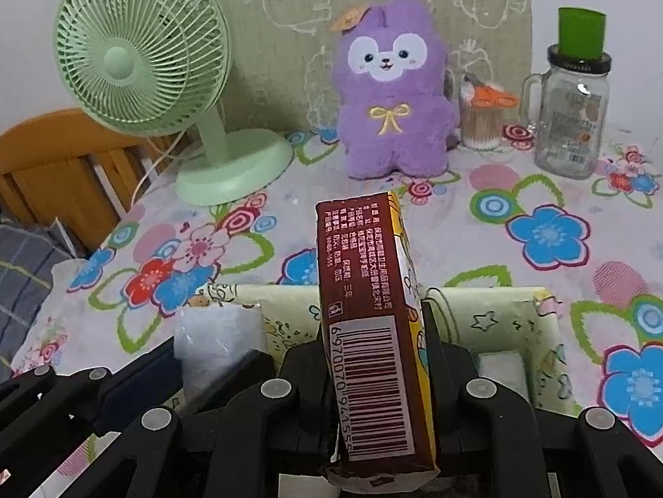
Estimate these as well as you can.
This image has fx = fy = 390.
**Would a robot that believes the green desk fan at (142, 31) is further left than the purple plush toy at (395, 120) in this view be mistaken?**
no

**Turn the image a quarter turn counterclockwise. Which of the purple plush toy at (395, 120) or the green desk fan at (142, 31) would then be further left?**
the green desk fan

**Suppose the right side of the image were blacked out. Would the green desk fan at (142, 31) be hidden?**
no

